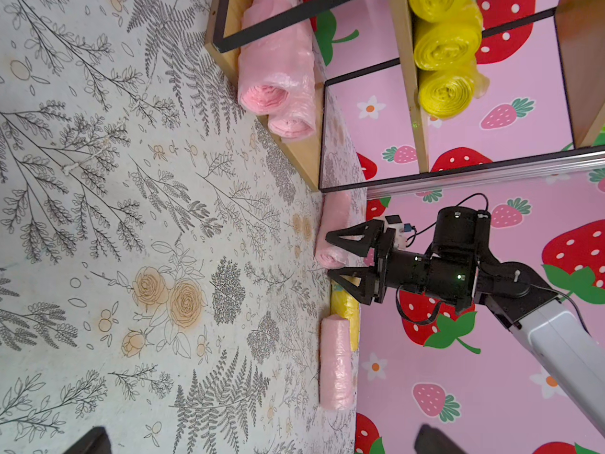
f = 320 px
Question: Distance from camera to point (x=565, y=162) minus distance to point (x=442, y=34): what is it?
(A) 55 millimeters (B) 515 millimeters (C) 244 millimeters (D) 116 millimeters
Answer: (B) 515 millimeters

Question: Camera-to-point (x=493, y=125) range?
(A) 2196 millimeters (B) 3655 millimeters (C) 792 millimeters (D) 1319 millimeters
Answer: (C) 792 millimeters

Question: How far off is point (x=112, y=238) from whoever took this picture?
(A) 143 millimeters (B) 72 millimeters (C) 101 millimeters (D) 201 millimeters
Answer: (D) 201 millimeters

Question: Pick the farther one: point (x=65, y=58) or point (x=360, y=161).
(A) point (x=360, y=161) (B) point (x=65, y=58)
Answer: (A) point (x=360, y=161)

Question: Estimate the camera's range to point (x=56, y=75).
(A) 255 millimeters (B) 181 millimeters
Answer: (B) 181 millimeters

